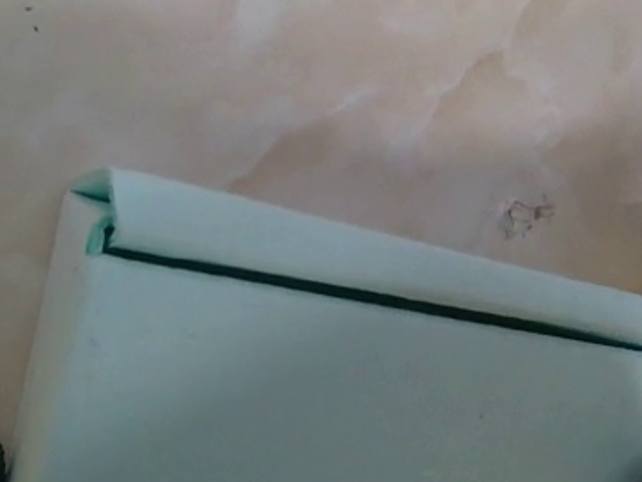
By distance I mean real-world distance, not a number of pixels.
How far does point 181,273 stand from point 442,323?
0.031 m

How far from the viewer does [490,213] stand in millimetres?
130

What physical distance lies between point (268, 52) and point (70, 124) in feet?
0.105

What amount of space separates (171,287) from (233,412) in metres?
0.015

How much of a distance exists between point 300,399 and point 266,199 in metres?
0.043

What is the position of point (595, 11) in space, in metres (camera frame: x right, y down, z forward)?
(0.055, -0.046, 0.137)

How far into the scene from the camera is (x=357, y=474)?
0.262ft

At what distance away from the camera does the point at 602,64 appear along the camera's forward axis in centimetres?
13.9

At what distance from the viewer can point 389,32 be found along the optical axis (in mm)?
117

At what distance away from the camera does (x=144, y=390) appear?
0.227 feet

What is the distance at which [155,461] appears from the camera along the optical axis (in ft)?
0.231

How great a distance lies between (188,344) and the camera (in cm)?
7.0

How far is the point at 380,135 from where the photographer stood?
0.388ft

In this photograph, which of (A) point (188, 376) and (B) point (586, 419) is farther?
(B) point (586, 419)

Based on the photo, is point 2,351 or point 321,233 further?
point 2,351

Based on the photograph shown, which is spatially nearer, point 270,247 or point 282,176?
point 270,247

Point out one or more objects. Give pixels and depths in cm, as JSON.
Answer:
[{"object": "box", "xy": [376, 454], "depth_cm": 8.1}]

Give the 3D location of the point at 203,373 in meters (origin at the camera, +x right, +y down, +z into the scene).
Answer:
(-0.012, 0.013, 0.071)
